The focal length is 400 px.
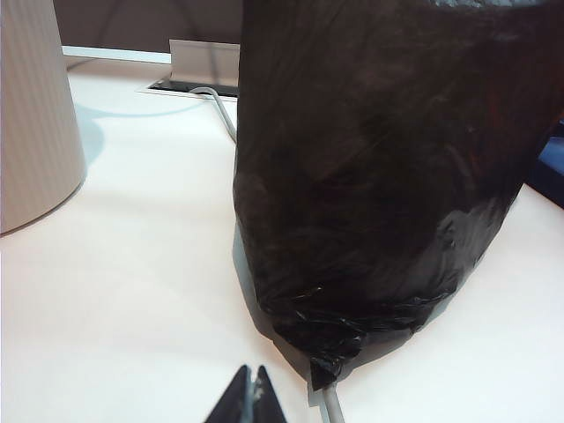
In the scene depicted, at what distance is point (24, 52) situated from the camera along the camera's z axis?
0.289 meters

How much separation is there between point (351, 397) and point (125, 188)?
0.946 ft

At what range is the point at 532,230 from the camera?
0.354 metres

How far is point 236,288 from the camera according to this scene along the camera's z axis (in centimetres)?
28.7

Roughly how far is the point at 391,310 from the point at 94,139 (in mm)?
407

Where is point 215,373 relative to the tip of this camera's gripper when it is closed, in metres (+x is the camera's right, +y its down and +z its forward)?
(-0.032, 0.057, 0.136)

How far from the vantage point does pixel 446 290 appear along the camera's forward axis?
0.253m

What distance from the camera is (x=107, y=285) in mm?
287

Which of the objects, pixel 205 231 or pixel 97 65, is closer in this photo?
pixel 205 231

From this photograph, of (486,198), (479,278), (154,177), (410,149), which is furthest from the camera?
(154,177)

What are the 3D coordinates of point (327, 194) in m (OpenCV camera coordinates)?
(0.022, -0.009, 0.219)

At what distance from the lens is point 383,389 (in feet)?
0.736

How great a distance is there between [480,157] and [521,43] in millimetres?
63

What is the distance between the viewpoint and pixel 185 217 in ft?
1.172

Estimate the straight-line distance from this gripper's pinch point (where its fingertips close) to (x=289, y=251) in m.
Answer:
0.133

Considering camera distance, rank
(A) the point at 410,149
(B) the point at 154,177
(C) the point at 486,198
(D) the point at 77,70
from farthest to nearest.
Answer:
(D) the point at 77,70 → (B) the point at 154,177 → (C) the point at 486,198 → (A) the point at 410,149

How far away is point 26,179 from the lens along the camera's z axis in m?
0.326

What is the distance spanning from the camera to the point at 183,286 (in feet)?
0.942

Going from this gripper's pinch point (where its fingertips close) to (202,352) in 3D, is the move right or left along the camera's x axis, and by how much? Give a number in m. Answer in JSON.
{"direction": "left", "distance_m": 0.042}

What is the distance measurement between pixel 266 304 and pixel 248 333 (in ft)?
0.106

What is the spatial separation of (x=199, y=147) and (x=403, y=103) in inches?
12.35

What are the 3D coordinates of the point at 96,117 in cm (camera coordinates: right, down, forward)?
(-25.5, -12.4, 53.9)

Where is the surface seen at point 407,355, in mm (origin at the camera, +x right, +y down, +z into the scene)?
(73, 88, 244)

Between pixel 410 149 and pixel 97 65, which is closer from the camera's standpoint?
pixel 410 149

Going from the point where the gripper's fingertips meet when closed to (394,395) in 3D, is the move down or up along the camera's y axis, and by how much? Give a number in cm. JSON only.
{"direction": "down", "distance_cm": 6.5}

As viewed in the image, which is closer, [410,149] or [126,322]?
[410,149]

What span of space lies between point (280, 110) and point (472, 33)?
105 mm
